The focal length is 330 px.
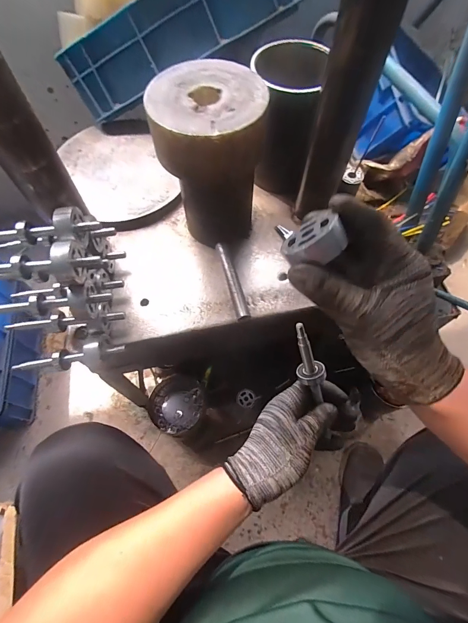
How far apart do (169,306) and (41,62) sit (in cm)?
73.7

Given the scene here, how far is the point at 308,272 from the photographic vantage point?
9.68 inches

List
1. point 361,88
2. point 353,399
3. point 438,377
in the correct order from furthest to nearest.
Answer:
point 353,399 → point 361,88 → point 438,377

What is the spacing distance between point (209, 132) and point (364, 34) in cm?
18.6

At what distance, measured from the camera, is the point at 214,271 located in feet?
1.770

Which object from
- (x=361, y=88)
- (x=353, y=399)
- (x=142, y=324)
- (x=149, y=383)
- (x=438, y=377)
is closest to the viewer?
(x=438, y=377)

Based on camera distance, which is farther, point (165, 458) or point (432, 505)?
point (165, 458)

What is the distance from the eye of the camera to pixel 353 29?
33.7 cm

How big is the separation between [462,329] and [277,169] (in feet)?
2.549

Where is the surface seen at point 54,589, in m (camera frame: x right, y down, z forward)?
(-0.161, 0.249, 0.295)

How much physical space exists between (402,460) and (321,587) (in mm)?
223

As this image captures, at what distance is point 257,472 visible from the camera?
323 millimetres

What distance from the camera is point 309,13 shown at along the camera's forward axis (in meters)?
0.561

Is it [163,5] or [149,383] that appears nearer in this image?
[163,5]

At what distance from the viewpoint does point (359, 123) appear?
0.432m

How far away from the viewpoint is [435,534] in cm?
38.1

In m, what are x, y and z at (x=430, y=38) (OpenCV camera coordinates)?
(0.532, -0.739, 0.894)

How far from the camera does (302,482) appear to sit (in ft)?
2.606

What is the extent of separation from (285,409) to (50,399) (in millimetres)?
779

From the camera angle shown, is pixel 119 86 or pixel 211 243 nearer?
pixel 211 243

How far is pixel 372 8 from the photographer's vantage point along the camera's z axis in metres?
0.325

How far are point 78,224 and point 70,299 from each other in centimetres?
9.5

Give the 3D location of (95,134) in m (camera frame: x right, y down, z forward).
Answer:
(-0.273, -0.350, 0.654)
